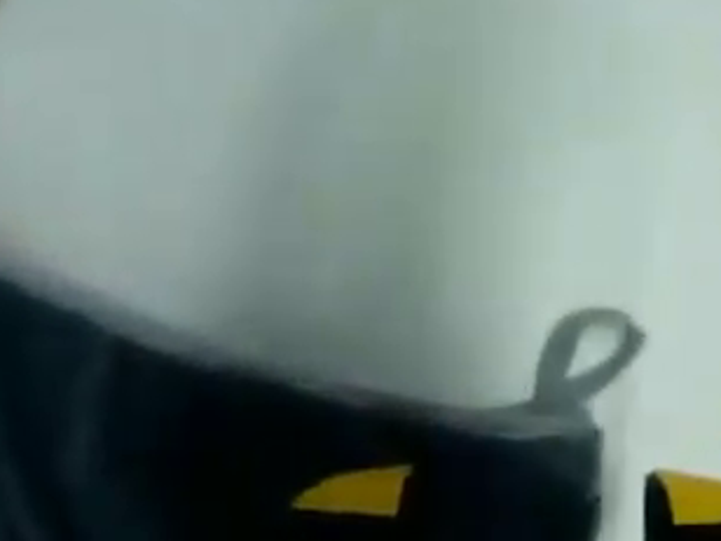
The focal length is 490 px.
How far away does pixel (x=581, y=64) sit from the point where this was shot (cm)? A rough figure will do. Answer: 16
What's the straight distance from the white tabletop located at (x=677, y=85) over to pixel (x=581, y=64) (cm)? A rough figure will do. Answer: 4
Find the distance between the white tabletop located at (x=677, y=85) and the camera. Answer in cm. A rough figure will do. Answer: 15
